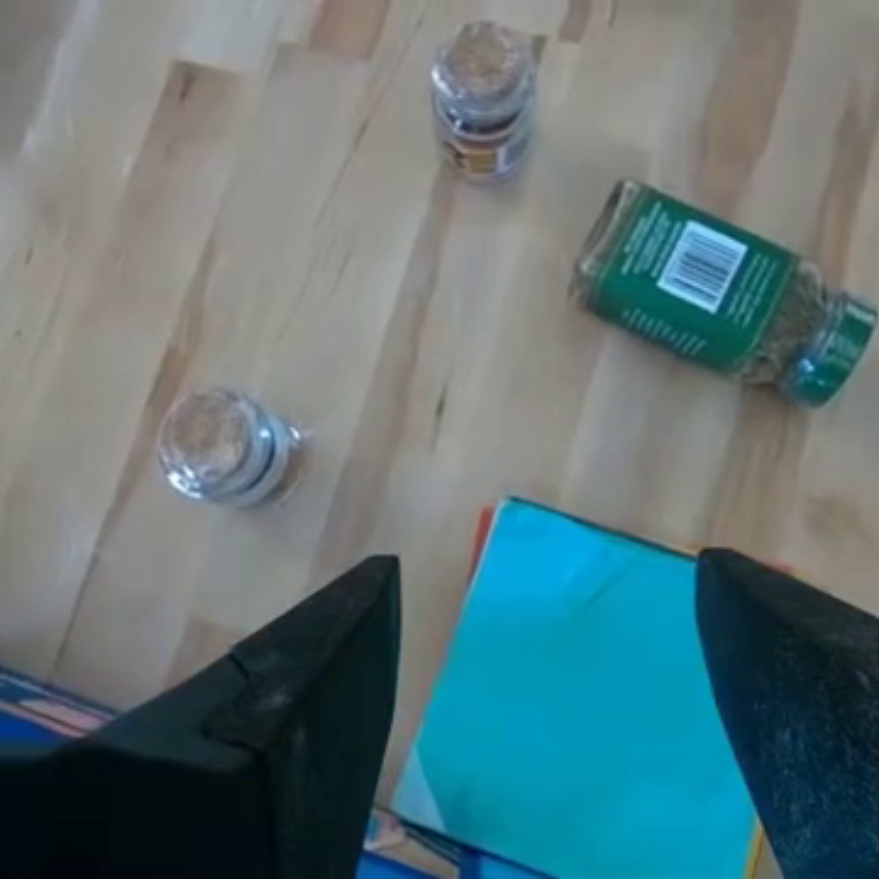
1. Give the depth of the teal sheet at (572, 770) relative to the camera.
~29.1 centimetres
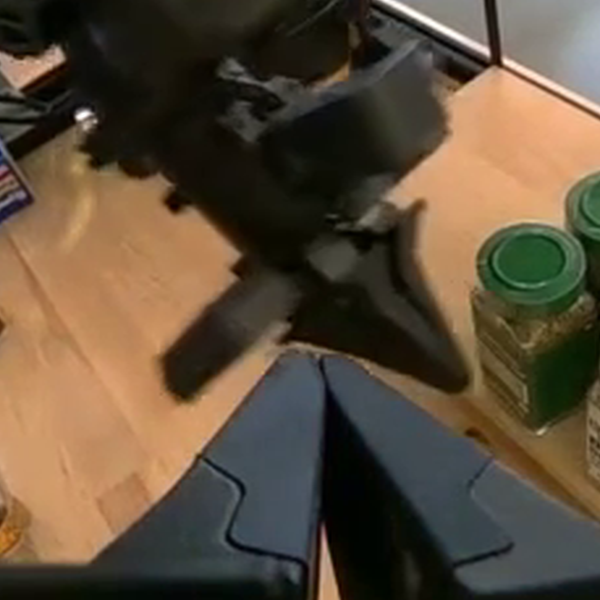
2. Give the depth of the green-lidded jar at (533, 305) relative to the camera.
~35.0 centimetres
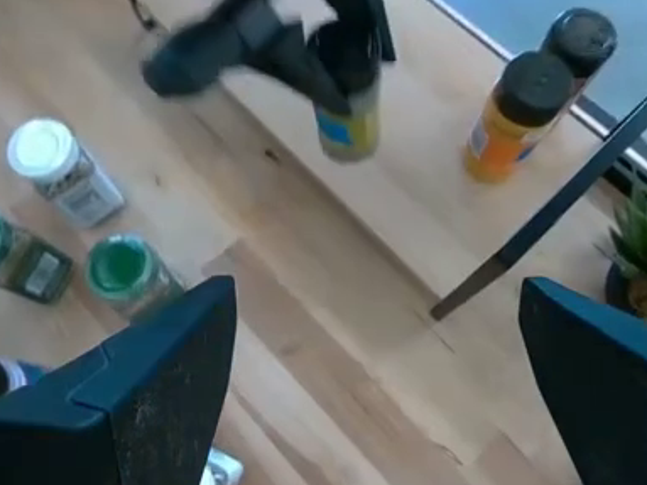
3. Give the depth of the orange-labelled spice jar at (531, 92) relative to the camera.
~34.1 centimetres
